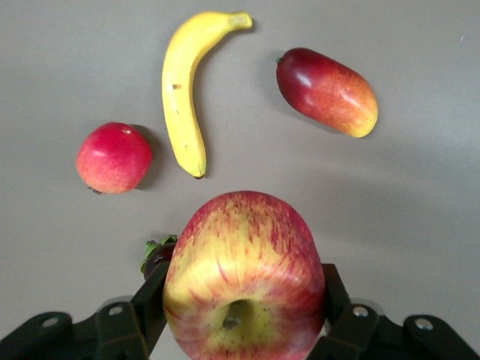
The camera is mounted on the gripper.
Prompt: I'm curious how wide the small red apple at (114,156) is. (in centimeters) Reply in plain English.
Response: The estimated width of the small red apple at (114,156) is 7.6 cm.

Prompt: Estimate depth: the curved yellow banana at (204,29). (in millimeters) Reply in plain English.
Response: The curved yellow banana at (204,29) is at a depth of 337 mm.

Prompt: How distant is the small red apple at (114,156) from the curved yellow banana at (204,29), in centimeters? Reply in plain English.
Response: The 3D distance between the curved yellow banana at (204,29) and the small red apple at (114,156) comes to 16.4 cm.

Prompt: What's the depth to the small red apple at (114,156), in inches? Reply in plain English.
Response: Relative to the camera, the small red apple at (114,156) sits at a depth of 13.1 in.

